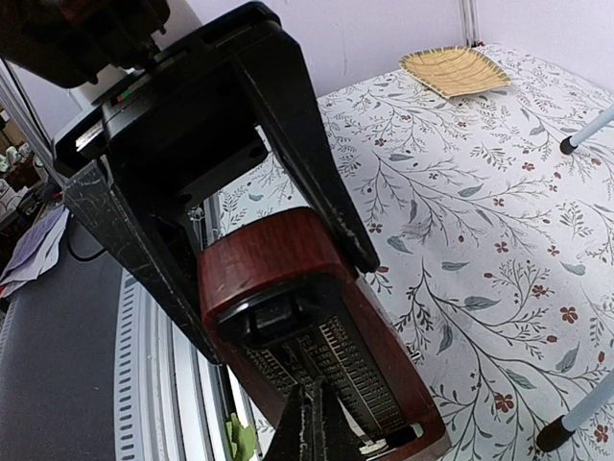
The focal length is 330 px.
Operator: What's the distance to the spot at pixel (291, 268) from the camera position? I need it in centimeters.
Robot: 8 cm
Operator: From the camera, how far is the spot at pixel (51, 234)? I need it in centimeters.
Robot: 54 cm
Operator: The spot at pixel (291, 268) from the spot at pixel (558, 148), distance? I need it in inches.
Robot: 17 in
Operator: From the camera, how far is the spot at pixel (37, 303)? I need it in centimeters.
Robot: 44 cm
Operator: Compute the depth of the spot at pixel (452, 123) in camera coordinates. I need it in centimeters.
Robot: 43 cm
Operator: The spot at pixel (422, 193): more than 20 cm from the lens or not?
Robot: yes
